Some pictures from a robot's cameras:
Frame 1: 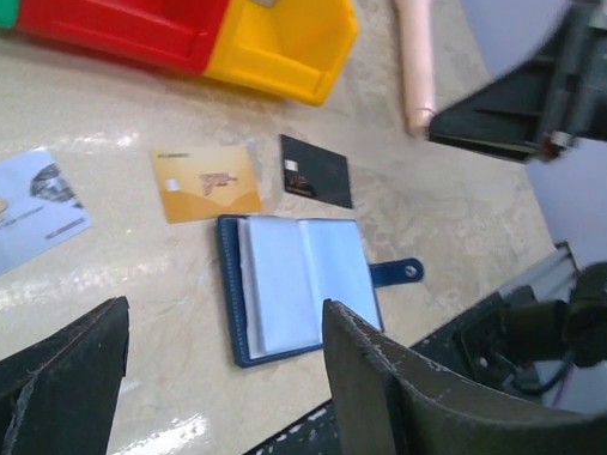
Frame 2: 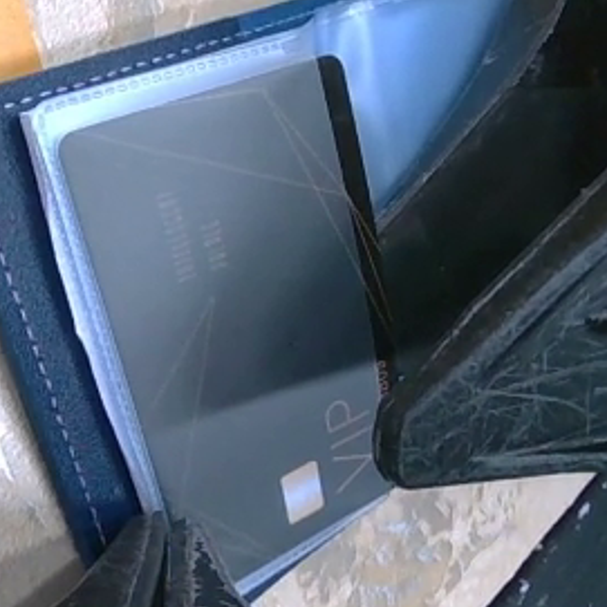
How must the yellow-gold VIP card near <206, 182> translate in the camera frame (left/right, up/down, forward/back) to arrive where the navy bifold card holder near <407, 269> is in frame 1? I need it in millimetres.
165 to the right, then 67 down, then 62 forward
